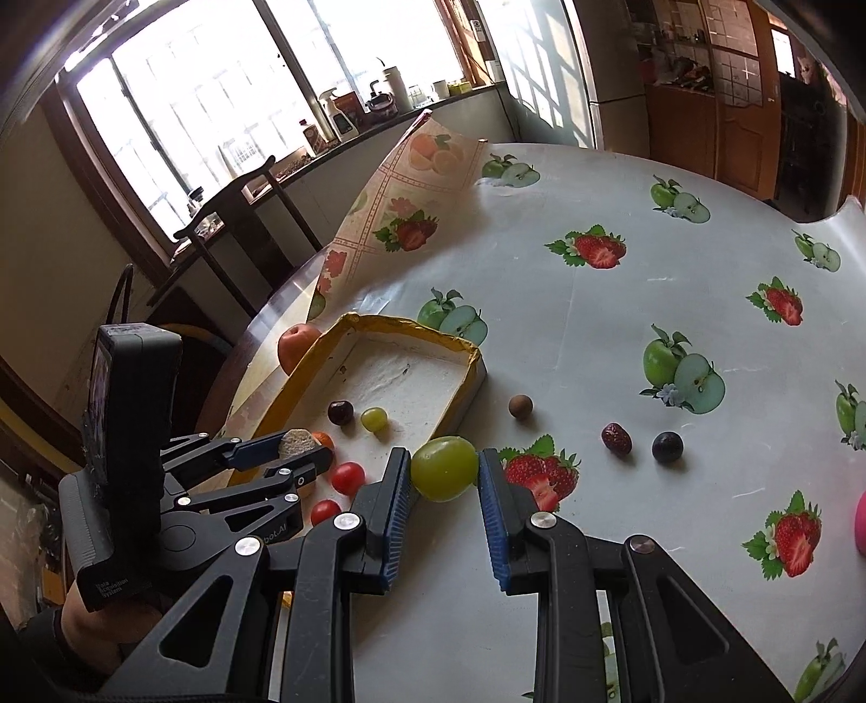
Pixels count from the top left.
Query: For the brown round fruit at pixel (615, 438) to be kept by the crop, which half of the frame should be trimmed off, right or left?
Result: left
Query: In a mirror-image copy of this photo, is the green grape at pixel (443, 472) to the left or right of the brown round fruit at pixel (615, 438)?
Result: right
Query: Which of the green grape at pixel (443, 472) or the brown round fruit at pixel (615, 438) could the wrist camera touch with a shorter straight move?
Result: the green grape
